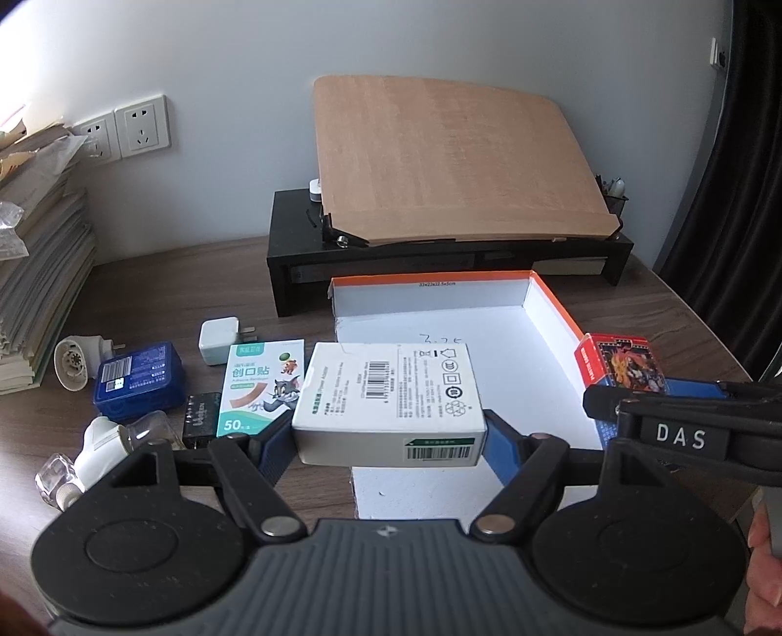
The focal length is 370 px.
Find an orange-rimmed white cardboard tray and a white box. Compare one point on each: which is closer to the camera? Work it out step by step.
Orange-rimmed white cardboard tray: pixel (519, 336), depth ≈ 37.5 cm
White box: pixel (373, 405), depth ≈ 13.8 cm
Depths: 13.8 < 37.5
Closer to the camera: white box
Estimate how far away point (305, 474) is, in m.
0.25
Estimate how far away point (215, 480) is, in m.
0.09
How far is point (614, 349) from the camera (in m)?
0.18
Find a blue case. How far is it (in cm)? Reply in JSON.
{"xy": [145, 380], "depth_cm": 26.6}
